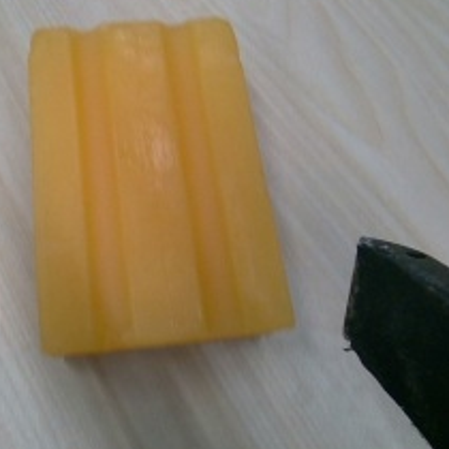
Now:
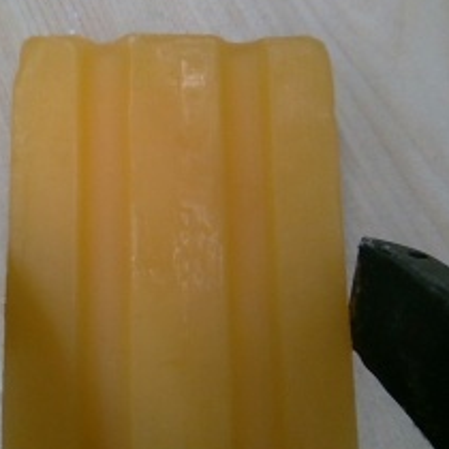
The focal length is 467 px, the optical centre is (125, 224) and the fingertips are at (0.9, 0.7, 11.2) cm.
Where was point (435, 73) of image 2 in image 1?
[316, 51]
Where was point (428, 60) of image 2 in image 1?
[310, 43]
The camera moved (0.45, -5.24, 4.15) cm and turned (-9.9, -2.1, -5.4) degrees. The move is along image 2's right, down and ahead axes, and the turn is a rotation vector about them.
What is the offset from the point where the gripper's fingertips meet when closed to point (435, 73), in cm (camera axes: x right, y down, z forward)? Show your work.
In image 1: (316, 51)
Lens distortion: small
Corrected for the turn = (316, 51) rotated by (9.9, 2.1, 5.4) degrees = (374, -30)
Parallax in y = -30 - 73 = -103 px
Pixels from centre = -30 - 224 = -254 px
Depth = (focal length * move down - pixels from centre * move ahead) / parallax = (467 * (-5.24) - (-254) * 4.15) / (-103) = (-2447.08 - (-1054.1)) / (-103) = -1392.98 / (-103) = 13.5 cm
Right of the camera = (x - centre x) * depth / focal length = (435 - 125) * 13.5 / 467 = 9.0 cm
Down from the camera = (y - centre y) * depth / focal length = (73 - 224) * 13.5 / 467 = -4.4 cm
From the fingertips = (right, down, depth) - fingertips = (9.0, -4.4, 13.5) - (0.9, 0.7, 11.2) = (8.1, -5.1, 2.3) cm
Between the fingers? no
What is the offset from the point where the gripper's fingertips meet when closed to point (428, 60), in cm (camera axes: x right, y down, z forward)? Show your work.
In image 1: (310, 43)
Lens distortion: small
Corrected for the turn = (310, 43) rotated by (9.9, 2.1, 5.4) degrees = (369, -40)
Parallax in y = -40 - 60 = -100 px
Pixels from centre = -40 - 224 = -264 px
Depth = (focal length * move down - pixels from centre * move ahead) / parallax = (467 * (-5.24) - (-264) * 4.15) / (-100) = (-2447.08 - (-1095.6)) / (-100) = -1351.48 / (-100) = 13.5 cm
Right of the camera: about 8.9 cm
Down from the camera: about -4.8 cm
From the fingertips = (right, down, depth) - fingertips = (8.9, -4.8, 13.5) - (0.9, 0.7, 11.2) = (8.0, -5.5, 2.3) cm
Between the fingers? no
